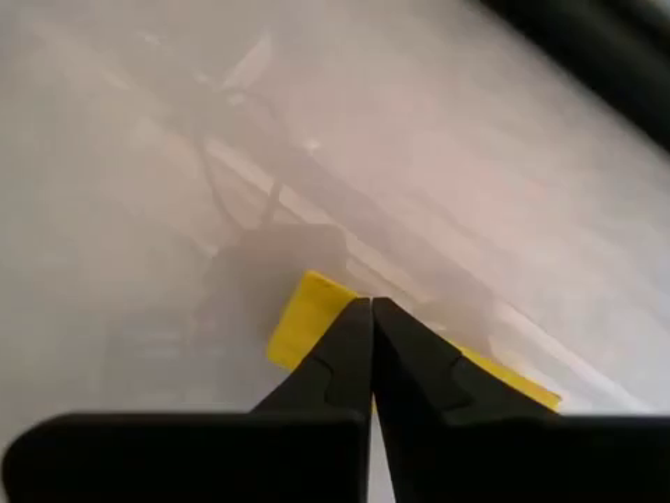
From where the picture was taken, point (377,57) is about 5 inches away.
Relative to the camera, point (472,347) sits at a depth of 5 inches.
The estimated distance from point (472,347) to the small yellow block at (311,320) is 2 inches.
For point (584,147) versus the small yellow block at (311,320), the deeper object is point (584,147).
